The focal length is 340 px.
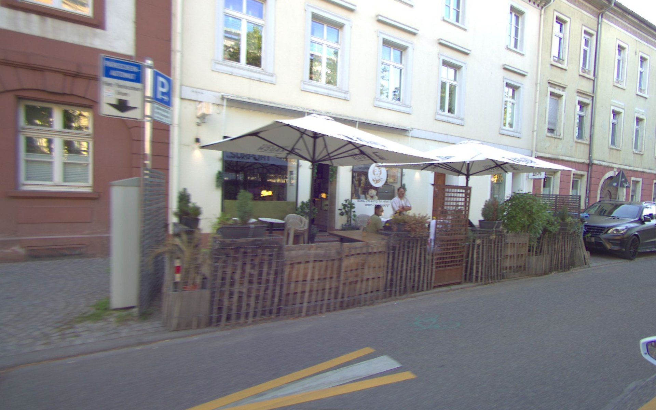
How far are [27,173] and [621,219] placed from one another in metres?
15.3

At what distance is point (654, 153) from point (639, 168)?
2.88m

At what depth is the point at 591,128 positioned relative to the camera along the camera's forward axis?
17.6 m

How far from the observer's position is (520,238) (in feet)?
24.3

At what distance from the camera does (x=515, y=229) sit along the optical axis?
24.1ft

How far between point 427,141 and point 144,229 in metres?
9.89

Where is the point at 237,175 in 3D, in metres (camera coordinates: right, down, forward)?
(-3.78, -1.25, 13.72)

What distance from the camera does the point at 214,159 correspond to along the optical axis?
8.17m

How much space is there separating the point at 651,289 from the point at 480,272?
9.70 feet

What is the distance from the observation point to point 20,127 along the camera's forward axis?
645cm

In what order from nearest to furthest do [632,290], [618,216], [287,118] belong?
[287,118] → [632,290] → [618,216]

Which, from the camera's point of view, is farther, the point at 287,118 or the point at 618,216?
the point at 618,216

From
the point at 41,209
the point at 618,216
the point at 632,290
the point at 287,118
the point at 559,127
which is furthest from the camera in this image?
the point at 559,127

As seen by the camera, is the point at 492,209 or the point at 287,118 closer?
the point at 287,118

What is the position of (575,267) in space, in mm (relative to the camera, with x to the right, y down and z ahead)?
(6003, 1401, 8248)

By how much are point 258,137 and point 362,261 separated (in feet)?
11.1

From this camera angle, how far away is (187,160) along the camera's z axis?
7861 mm

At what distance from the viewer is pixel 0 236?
6234 mm

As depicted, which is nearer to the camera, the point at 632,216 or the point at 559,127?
the point at 632,216

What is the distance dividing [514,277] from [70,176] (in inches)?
372

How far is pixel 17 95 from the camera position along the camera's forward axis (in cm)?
637

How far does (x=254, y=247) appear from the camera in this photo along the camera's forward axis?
172 inches

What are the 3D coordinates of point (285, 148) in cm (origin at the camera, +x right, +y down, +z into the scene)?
(-100, -124, 741)
